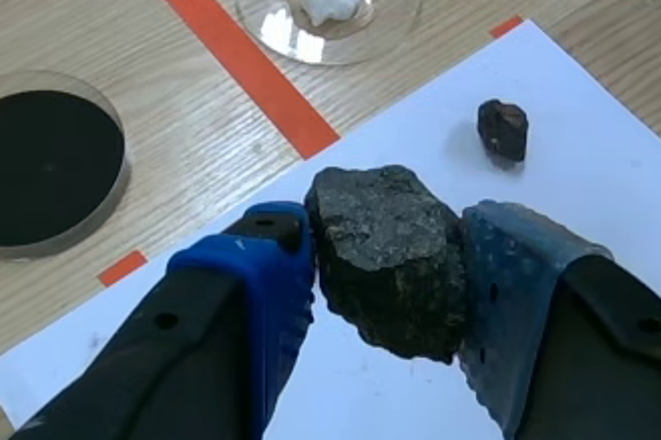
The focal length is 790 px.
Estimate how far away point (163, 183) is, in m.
0.34
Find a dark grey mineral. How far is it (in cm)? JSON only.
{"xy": [503, 123], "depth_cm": 33.3}
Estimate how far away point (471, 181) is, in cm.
33.9
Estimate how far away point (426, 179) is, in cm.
33.9
